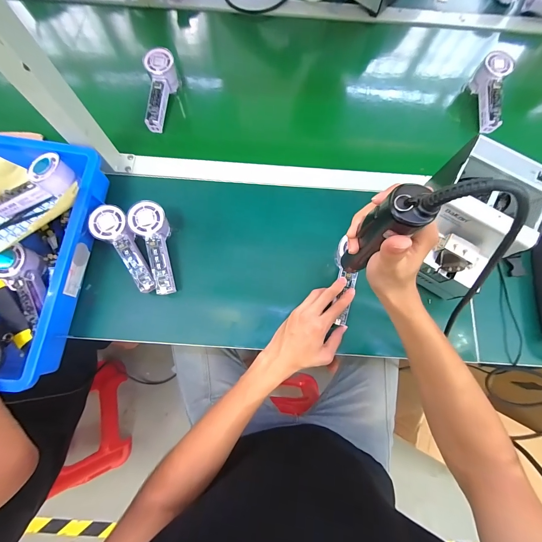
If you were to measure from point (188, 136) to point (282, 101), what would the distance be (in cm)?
43.2

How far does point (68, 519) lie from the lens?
3.598 ft

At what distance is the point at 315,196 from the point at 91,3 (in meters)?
0.770

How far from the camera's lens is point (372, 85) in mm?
608

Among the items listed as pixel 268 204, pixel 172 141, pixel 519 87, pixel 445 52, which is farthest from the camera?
pixel 519 87

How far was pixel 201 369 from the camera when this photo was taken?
0.602m

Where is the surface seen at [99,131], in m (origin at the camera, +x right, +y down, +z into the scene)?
(-0.292, -0.238, 0.471)

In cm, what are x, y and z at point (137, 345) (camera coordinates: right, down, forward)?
(-58.0, 32.4, 119.5)

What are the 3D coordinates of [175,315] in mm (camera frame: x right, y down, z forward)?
(-166, 78, 479)

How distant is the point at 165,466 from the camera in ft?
1.209

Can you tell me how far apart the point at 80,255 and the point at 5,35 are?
0.889 feet

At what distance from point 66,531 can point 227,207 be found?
4.775ft

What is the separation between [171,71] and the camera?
1.812ft

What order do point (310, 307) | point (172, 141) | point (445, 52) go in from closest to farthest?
1. point (310, 307)
2. point (445, 52)
3. point (172, 141)

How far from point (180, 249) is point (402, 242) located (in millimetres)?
387

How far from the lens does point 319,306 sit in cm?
40.2

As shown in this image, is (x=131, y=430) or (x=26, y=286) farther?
(x=131, y=430)

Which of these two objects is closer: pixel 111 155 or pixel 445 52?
pixel 111 155

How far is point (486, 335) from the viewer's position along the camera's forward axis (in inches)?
19.40

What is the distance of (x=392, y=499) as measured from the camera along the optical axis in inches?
19.78

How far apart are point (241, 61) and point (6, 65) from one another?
888 millimetres

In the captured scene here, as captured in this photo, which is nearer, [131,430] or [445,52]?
[445,52]

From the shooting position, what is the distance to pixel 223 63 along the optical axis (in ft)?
3.239
